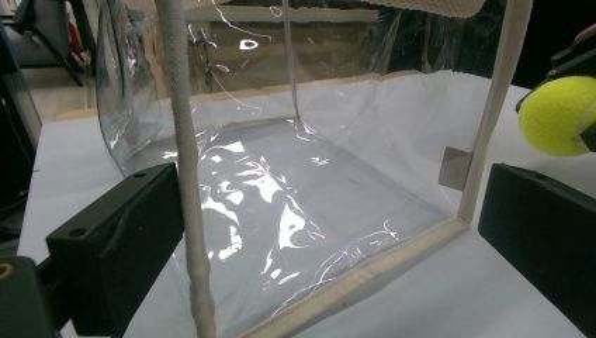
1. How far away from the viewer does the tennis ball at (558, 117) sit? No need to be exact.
244 mm
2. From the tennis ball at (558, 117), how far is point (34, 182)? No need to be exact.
442 mm
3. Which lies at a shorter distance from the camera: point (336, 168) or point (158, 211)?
Point (158, 211)
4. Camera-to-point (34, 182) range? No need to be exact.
262 mm
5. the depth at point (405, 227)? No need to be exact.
234 mm
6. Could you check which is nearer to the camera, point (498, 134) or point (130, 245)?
Point (130, 245)
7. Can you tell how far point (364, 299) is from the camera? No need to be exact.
175 mm
